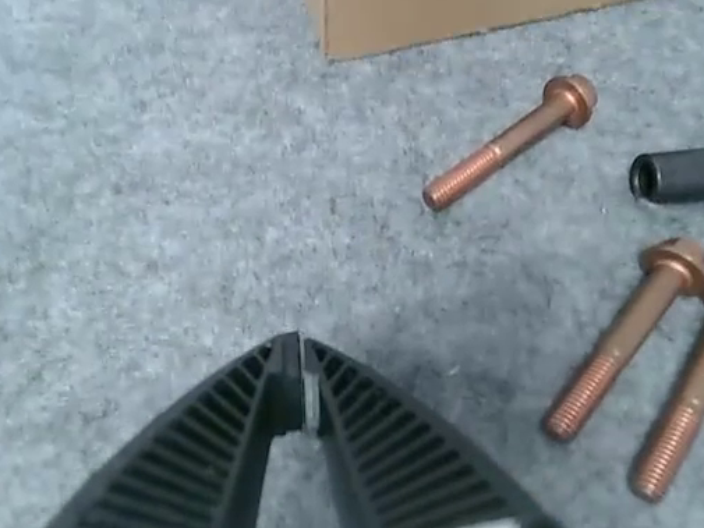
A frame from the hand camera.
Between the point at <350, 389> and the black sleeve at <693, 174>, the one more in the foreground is the point at <350, 389>.
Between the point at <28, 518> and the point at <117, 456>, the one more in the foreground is the point at <117, 456>.
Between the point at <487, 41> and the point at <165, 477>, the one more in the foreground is the point at <165, 477>.
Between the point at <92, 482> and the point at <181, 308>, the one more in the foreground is the point at <92, 482>.
